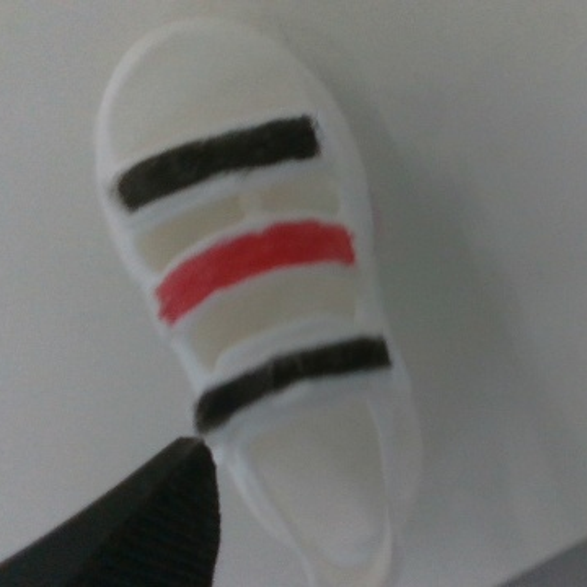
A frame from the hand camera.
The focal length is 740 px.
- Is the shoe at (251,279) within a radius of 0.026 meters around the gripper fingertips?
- No.
